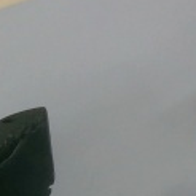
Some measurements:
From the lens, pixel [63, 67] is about 0.219 m away.
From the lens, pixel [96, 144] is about 0.176 m away.
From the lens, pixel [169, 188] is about 0.152 m away.
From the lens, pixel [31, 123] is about 0.085 m away.
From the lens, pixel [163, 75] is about 0.203 m away.
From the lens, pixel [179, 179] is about 0.154 m away.
